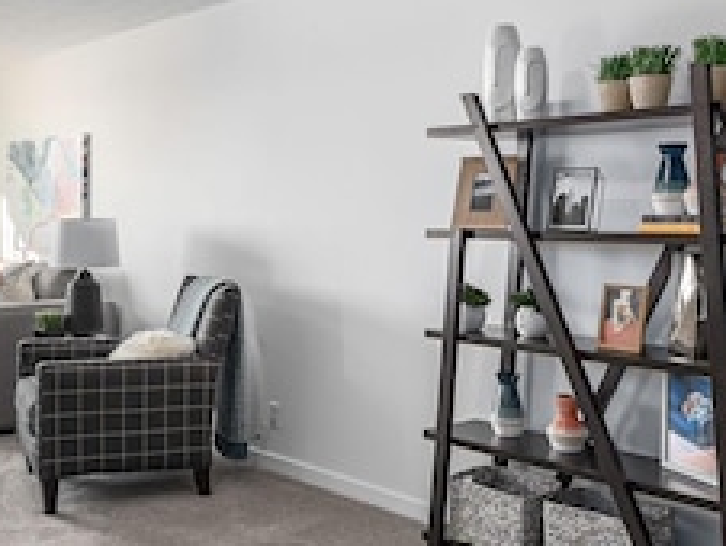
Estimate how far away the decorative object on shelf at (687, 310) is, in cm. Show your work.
Edge pixels: (697, 255), (683, 356)
Physical size ≈ 29.9 cm
Size in the image = √((697 - 683)² + (356 - 255)²) = 102 px
Focal length ≈ 920 px
Depth = focal length · physical size / size in the image = 920 · 29.9 / 102 = 269.7 cm
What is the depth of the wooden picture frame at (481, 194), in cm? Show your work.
Edge pixels: (479, 157), (480, 231)
Physical size ≈ 27.4 cm
Size in the image = √((480 - 479)² + (231 - 157)²) = 74 px
Depth = focal length · physical size / size in the image = 920 · 27.4 / 74 = 340.6 cm
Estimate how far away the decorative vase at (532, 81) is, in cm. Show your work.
Edge pixels: (532, 44), (532, 118)
Physical size ≈ 24.9 cm
Size in the image = 118 - 44 = 74 px
Depth = focal length · physical size / size in the image = 920 · 24.9 / 74 = 309.6 cm
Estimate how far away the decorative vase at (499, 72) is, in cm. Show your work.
Edge pixels: (503, 22), (496, 122)
Physical size ≈ 34.7 cm
Size in the image = √((503 - 496)² + (122 - 22)²) = 100 px
Depth = focal length · physical size / size in the image = 920 · 34.7 / 100 = 319.2 cm
